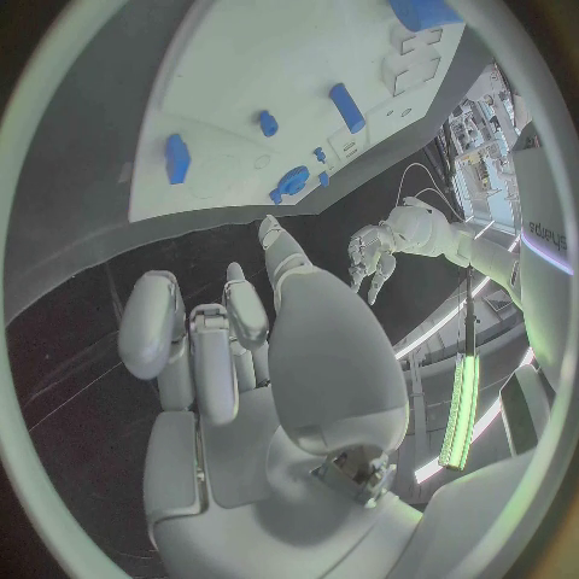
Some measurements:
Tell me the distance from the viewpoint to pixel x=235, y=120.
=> 9.5 cm
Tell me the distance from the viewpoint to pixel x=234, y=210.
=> 27.9 cm
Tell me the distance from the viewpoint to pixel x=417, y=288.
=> 107.7 cm
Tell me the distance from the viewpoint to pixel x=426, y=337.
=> 188.5 cm
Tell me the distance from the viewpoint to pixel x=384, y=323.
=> 117.5 cm
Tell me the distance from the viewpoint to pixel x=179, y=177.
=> 9.6 cm
